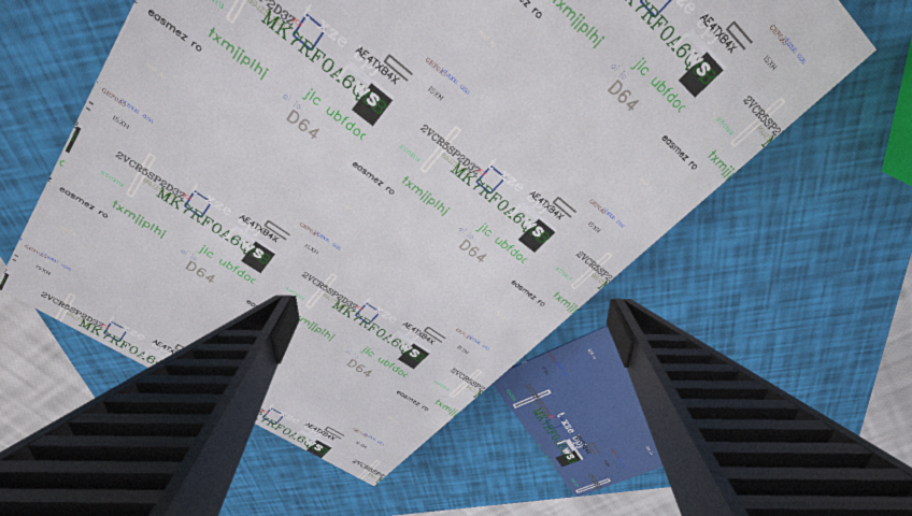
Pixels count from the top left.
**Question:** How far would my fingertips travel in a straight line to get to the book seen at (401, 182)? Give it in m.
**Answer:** 0.066 metres

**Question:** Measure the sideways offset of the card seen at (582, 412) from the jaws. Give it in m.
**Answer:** right 0.054 metres

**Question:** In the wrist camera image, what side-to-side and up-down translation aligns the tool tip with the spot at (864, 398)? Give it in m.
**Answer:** right 0.171 metres, down 0.096 metres

